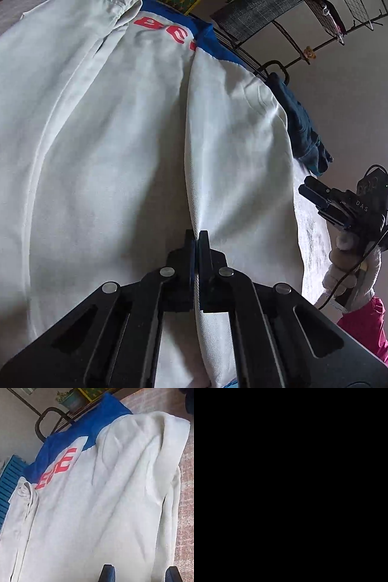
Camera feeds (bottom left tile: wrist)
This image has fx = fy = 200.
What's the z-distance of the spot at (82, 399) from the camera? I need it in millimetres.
~1058 mm
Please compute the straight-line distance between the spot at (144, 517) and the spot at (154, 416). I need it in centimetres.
~14.1 cm
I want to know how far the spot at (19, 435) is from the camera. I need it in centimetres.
~193.0 cm
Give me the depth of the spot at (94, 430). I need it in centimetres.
~37.6 cm
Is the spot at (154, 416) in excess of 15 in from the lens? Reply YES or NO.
NO
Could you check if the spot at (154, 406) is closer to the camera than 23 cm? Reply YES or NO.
NO
